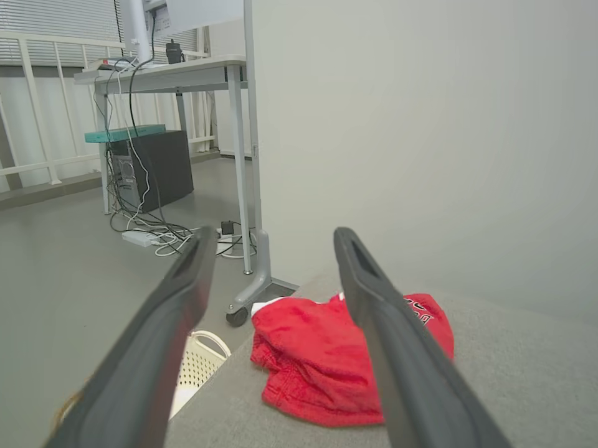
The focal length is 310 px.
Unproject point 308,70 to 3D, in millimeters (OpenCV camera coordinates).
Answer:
(22, -371, 725)

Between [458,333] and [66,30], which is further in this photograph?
[66,30]

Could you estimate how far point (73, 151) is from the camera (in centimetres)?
230.1

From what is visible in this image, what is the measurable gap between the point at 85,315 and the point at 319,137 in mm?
972

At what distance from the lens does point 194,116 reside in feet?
10.434

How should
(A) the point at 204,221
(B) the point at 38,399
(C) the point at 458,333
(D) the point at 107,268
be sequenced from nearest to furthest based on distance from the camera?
(C) the point at 458,333 < (B) the point at 38,399 < (D) the point at 107,268 < (A) the point at 204,221

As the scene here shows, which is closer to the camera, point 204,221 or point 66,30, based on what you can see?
point 204,221

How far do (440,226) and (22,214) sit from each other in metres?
2.614

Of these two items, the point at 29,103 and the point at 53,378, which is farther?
the point at 29,103

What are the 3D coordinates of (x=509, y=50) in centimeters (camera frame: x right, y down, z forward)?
(37.3, -30.8, 53.4)

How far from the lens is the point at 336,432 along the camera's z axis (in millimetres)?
262

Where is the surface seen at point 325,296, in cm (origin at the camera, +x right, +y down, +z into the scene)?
(4.0, 11.1, 46.9)

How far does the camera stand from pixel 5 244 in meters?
1.551

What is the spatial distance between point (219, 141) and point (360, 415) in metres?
3.502

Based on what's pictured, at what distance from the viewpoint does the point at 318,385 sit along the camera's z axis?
27.4cm

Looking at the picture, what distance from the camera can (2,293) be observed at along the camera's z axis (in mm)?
1129

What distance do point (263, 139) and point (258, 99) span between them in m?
0.110

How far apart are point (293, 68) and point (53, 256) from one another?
1459mm

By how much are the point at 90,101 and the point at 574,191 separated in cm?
285.5

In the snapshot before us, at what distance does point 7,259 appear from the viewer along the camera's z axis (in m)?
1.387

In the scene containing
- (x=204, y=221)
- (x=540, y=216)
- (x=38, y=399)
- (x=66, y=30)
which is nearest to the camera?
(x=540, y=216)

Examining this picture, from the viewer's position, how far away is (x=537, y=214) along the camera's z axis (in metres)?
0.599

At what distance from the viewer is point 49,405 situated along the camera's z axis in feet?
2.292
